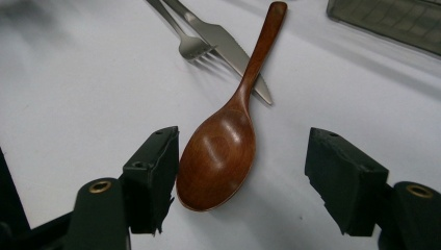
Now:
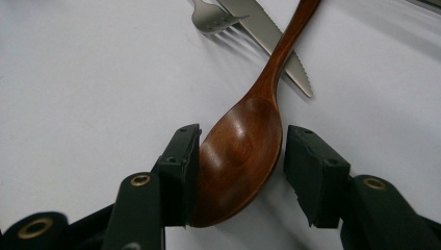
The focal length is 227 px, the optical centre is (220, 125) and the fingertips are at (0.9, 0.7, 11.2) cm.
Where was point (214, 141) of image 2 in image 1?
[195, 142]
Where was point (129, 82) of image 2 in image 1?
[129, 102]
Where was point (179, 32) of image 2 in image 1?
[168, 61]
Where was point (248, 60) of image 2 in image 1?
[222, 79]
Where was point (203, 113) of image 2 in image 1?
[188, 122]
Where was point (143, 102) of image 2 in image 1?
[140, 117]
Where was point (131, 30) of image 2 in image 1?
[130, 62]
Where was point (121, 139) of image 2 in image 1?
[123, 147]
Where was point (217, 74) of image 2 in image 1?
[199, 91]
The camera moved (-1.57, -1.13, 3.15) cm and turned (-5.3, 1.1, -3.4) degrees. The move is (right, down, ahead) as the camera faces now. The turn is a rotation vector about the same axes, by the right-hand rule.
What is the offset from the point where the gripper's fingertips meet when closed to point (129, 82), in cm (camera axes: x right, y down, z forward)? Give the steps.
Match in image 1: (129, 102)
Lens distortion: small
Without the rotation = (129, 102) rotated by (5.3, -1.1, 3.4) degrees = (125, 75)
Disparity in y = 75 - 82 = -7 px, too small to triangulate
Depth by eye ≈ 14.6 cm
Right of the camera = (x - centre x) * depth / focal length = (129 - 220) * 14.6 / 227 = -5.9 cm
Down from the camera = (y - centre y) * depth / focal length = (82 - 125) * 14.6 / 227 = -2.8 cm
From the fingertips = (right, down, depth) - fingertips = (-5.9, -2.8, 14.6) - (0.9, 0.7, 11.2) = (-6.8, -3.5, 3.4) cm
Between the fingers? no
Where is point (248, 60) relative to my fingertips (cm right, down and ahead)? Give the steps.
Match in image 1: (222, 79)
Lens distortion: small
Without the rotation = (222, 79) rotated by (5.3, -1.1, 3.4) degrees = (221, 57)
Disparity in x = 221 - 248 = -27 px
Pixels from centre = 221 - 220 = 1 px
Depth = (focal length * move right - pixels from centre * move ahead) / disparity = (227 * (-1.57) - 1 * 3.15) / (-27) = (-356.39 - 3.15) / (-27) = -359.54 / (-27) = 13.3 cm
Right of the camera = (x - centre x) * depth / focal length = (248 - 220) * 13.3 / 227 = 1.6 cm
Down from the camera = (y - centre y) * depth / focal length = (60 - 125) * 13.3 / 227 = -3.8 cm
From the fingertips = (right, down, depth) - fingertips = (1.6, -3.8, 13.3) - (0.9, 0.7, 11.2) = (0.7, -4.5, 2.1) cm
Between the fingers? no
